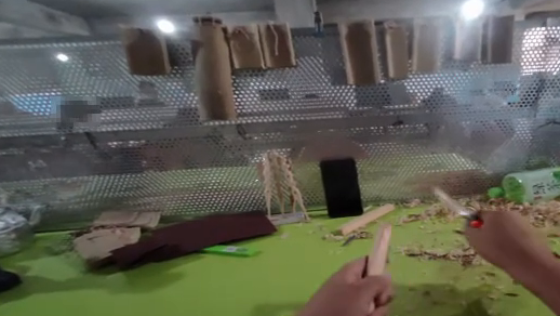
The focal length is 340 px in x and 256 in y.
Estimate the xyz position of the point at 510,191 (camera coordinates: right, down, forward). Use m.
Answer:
(0.537, 0.099, 0.704)

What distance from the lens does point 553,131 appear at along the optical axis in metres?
0.690

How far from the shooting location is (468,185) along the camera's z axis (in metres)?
0.817

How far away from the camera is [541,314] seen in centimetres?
31.8

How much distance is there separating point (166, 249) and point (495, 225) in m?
0.554

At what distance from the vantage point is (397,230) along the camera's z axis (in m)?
0.628

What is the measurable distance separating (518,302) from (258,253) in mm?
435

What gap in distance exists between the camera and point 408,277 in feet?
1.474

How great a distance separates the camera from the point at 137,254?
0.652 m

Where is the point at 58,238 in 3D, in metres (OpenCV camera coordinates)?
(-0.490, 0.248, 0.895)

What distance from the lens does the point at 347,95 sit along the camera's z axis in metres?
6.913

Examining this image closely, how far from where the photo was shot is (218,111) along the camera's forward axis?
70.6 centimetres

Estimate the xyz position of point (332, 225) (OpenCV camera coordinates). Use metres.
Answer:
(0.112, 0.187, 0.705)

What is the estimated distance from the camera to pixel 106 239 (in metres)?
0.754
